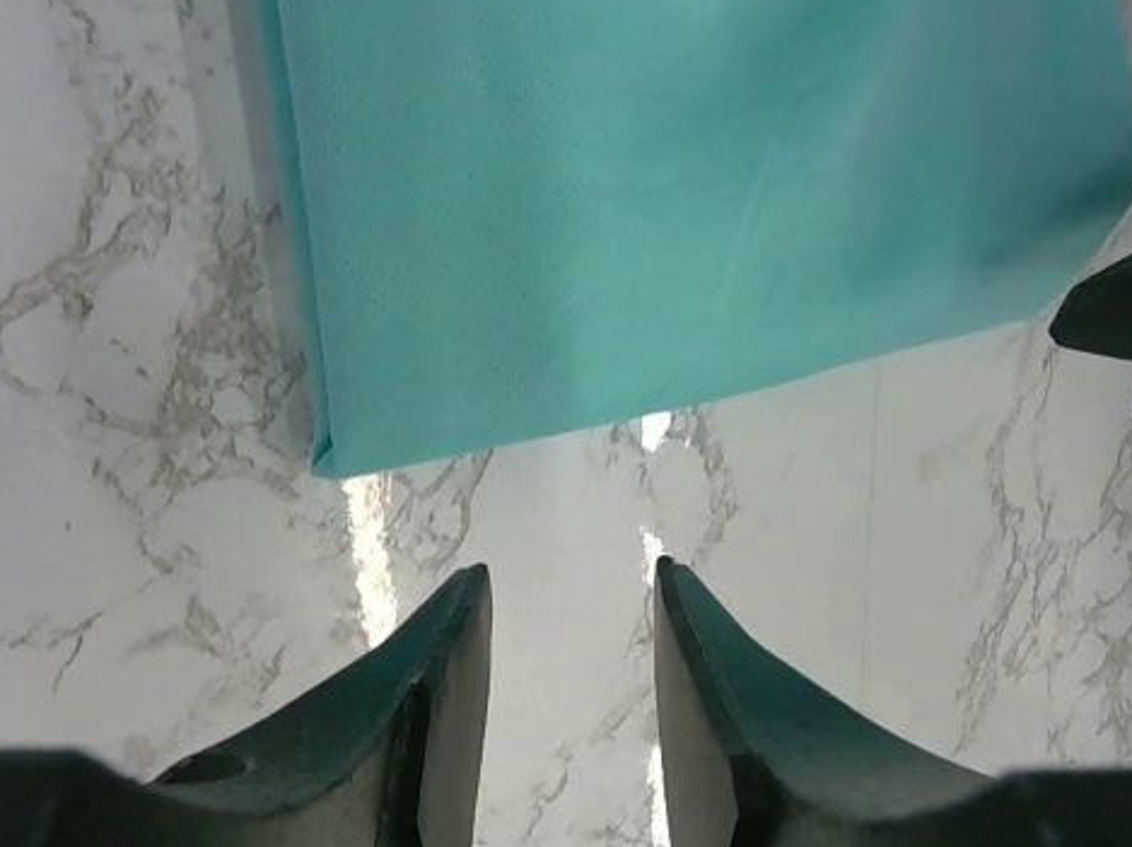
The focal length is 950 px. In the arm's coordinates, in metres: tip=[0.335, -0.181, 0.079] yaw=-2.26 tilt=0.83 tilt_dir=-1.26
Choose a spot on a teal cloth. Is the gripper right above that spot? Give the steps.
Teal cloth: at (631, 153)
Where the gripper would land: (410, 500)
Error right in the picture ≈ 0.038 m
Error up in the picture ≈ 0.072 m
Picture right, in the arm's axes = (cos(yaw), sin(yaw)) = (cos(-2.26), sin(-2.26)) = (-0.636, -0.772)
Picture up, in the arm's axes = (-sin(yaw), cos(yaw)) = (0.772, -0.636)
Move = error right × picture right + error up × picture up = 0.038 × (-0.636, -0.772) + 0.072 × (0.772, -0.636) = (0.031, -0.075) m
Target = tip + move = (0.335, -0.181) + (0.031, -0.075) = (0.366, -0.256) m
Distance to move = √(0.031² + (-0.075)²) = 0.081 m
Lined up (within 0.02 m)? 0.081 ≥ 0.02, so no
